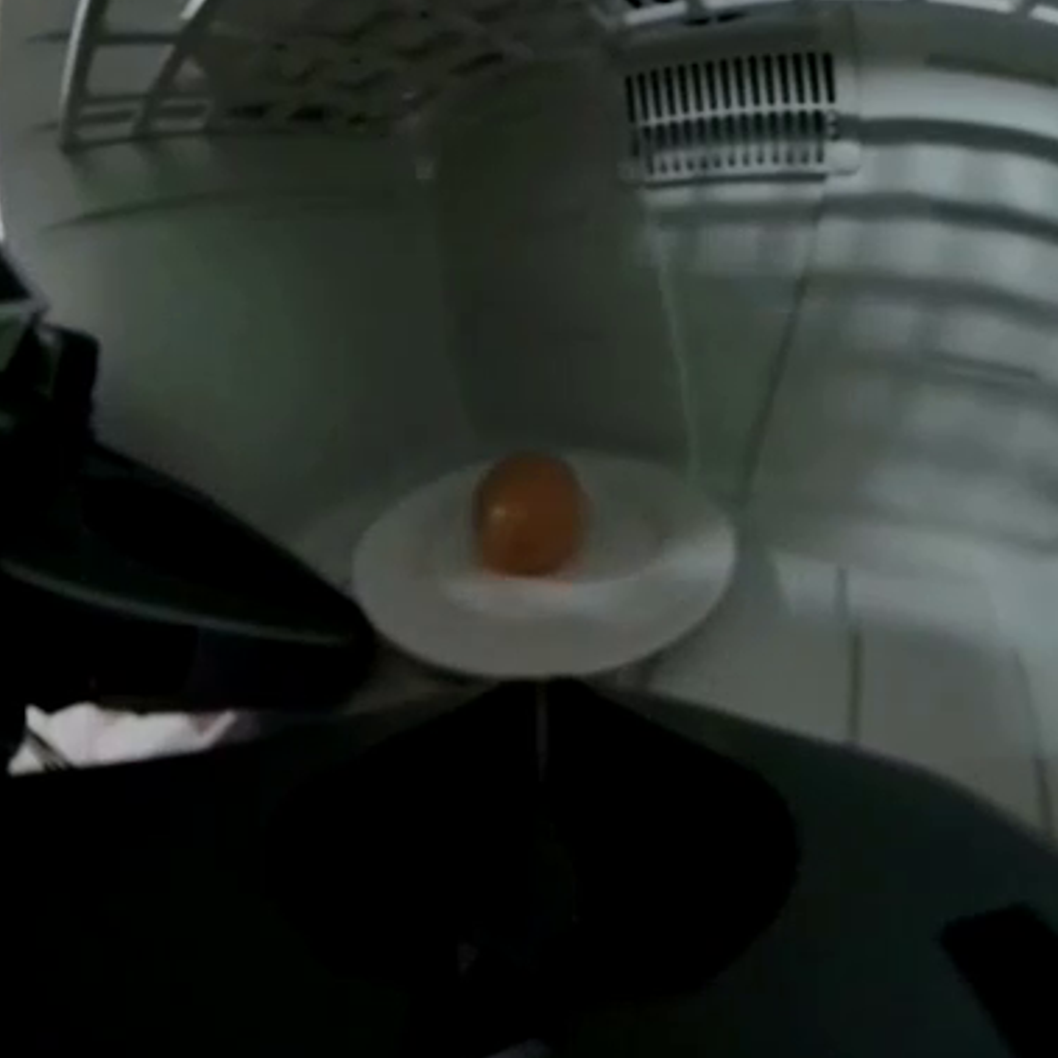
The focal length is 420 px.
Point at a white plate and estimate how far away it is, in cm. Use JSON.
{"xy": [679, 537], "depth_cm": 15.0}
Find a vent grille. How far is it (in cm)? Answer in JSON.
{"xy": [735, 115], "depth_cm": 12.7}
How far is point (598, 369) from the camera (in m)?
0.213
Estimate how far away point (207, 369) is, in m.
0.146
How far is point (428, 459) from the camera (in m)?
0.258
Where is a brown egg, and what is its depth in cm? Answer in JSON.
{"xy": [531, 509], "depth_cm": 14.5}
